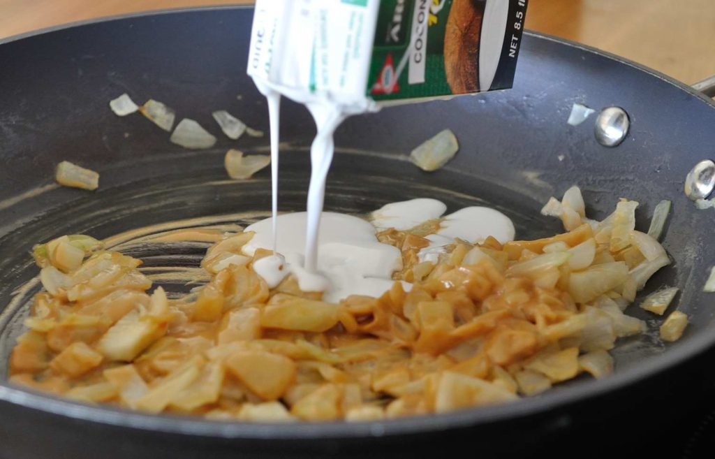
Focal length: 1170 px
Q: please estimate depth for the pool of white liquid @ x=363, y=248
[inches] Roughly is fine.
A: Its depth is about 17 in.
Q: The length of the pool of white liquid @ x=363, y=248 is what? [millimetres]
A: Best guess, 96 mm.
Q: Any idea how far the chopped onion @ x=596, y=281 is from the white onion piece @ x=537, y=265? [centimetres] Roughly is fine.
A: About 2 cm, straight-line.
